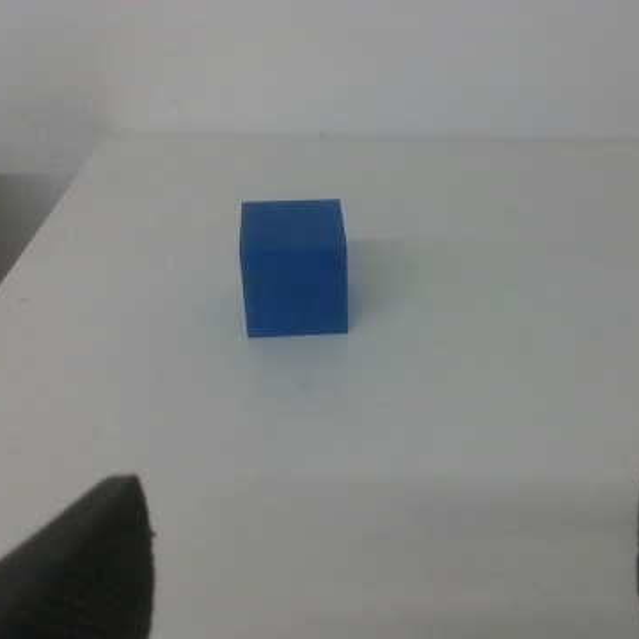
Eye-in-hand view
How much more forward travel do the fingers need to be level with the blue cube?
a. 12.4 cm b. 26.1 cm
b.

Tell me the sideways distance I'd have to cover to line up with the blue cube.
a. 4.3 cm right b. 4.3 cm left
b.

